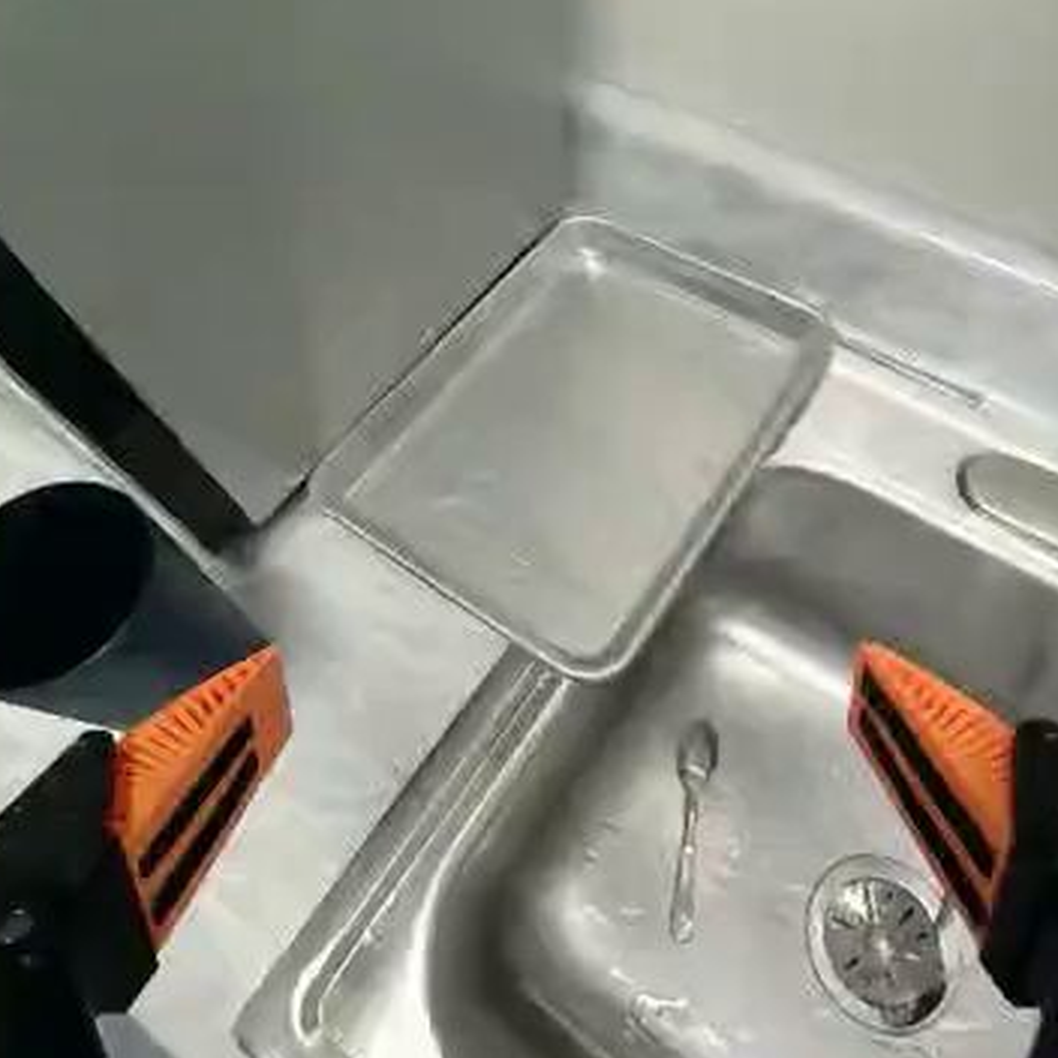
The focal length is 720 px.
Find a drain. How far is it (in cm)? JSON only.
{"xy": [882, 945], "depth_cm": 54.1}
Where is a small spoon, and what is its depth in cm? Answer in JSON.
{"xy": [692, 813], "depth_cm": 58.0}
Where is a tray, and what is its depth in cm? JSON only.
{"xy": [590, 428], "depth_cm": 50.5}
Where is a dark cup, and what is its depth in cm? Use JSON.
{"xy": [73, 605], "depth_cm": 34.6}
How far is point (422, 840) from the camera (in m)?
0.387
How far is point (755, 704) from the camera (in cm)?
61.1
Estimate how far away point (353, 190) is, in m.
0.368
